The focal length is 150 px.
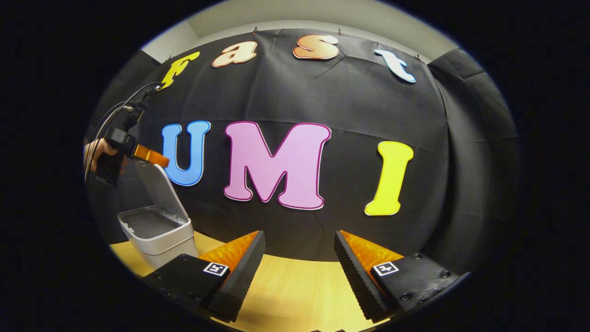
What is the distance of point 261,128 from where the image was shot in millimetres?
447

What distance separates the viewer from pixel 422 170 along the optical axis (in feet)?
1.383

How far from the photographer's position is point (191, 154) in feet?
1.573

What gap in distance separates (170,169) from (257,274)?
2.097ft

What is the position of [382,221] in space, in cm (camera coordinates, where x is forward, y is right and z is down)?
(45.8, 32.6, 22.0)

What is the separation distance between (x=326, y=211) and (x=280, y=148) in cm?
27.8

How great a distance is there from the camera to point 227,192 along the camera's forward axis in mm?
493

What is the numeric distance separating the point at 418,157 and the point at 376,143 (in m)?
0.207

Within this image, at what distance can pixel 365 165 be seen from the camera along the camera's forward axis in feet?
1.428

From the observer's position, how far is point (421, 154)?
0.416 metres

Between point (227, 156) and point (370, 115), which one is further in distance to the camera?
point (227, 156)

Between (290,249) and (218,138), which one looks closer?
(218,138)

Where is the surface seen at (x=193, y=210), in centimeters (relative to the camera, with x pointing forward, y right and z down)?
(54.1, -48.4, 21.9)

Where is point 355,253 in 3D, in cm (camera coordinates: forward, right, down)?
(9.1, 4.6, 7.4)

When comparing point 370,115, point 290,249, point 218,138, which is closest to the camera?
point 370,115

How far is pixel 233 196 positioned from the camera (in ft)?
1.616

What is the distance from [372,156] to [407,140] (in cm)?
17.5

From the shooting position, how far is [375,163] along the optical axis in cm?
43.2

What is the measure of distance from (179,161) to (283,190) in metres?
0.488

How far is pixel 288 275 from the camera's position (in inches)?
16.87

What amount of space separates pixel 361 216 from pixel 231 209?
1.589 feet

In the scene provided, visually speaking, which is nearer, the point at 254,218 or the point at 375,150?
the point at 375,150

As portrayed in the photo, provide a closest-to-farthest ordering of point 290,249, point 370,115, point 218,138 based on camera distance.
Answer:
point 370,115 → point 218,138 → point 290,249
